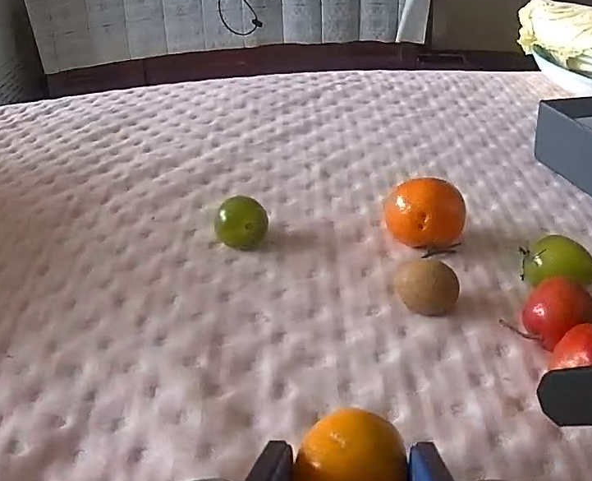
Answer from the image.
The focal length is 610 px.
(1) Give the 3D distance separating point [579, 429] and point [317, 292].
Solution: approx. 132 millimetres
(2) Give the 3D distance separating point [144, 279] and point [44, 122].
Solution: approx. 293 millimetres
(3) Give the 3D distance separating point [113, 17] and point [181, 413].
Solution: approx. 1753 millimetres
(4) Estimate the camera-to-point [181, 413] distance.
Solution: approx. 218 millimetres
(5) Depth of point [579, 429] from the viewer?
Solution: approx. 199 millimetres
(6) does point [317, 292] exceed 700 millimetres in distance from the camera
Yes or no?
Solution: no
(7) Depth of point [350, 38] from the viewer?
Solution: approx. 1784 millimetres
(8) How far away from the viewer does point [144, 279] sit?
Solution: approx. 296 millimetres
